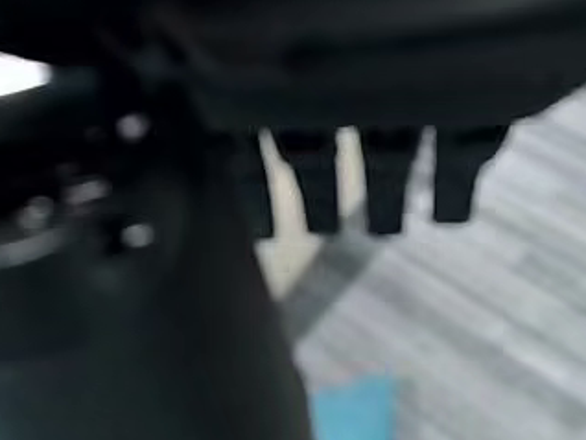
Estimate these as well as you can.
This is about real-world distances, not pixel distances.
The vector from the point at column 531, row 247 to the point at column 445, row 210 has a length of 55.0 centimeters.
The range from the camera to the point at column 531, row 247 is 62.0 centimeters.
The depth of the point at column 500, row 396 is 56.4 centimeters.
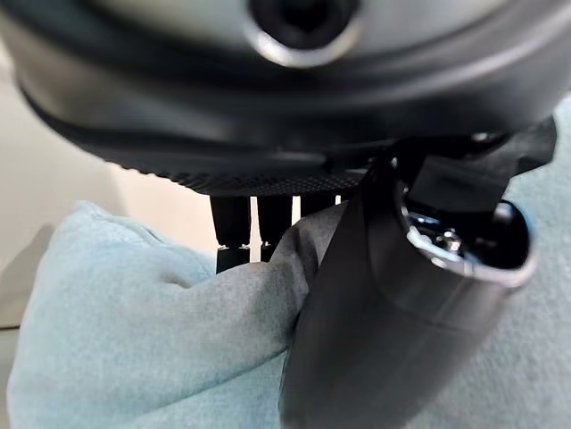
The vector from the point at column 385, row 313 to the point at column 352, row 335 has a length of 1.6 centimeters.
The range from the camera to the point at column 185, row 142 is 6.5 centimeters.
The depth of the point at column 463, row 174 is 6.3 centimeters.
